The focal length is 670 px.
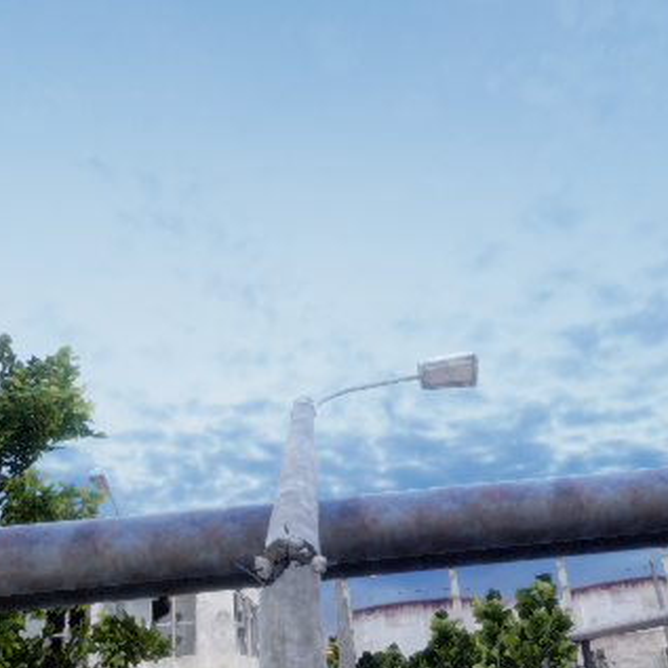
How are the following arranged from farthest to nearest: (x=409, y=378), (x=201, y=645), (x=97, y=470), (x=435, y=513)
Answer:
(x=201, y=645) > (x=97, y=470) > (x=409, y=378) > (x=435, y=513)

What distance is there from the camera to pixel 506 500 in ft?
18.2

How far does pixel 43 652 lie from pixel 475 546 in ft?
22.7

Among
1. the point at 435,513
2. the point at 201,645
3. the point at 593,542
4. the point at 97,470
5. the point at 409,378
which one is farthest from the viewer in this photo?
the point at 201,645

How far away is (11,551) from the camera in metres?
5.49

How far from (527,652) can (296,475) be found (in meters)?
41.0

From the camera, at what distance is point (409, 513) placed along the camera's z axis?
551 cm

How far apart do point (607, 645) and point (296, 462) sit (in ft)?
143

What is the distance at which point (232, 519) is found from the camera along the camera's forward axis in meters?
5.57

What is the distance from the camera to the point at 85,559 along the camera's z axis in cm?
545

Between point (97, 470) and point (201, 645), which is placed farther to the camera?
point (201, 645)

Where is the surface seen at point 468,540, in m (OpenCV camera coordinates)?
(1.16, 1.80, 5.49)

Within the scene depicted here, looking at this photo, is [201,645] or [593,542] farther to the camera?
[201,645]

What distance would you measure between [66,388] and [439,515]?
797 cm

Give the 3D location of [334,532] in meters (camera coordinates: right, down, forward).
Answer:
(0.01, 1.70, 5.47)

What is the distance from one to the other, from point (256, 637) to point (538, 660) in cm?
1812

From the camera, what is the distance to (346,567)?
248 inches

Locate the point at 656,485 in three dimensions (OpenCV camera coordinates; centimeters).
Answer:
(281, 135, 554)

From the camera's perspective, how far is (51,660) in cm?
4332

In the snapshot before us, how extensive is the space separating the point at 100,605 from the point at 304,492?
962 inches

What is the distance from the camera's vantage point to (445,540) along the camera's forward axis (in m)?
5.48

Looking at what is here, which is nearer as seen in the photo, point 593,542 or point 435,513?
point 435,513

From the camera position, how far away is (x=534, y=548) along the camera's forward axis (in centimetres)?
632
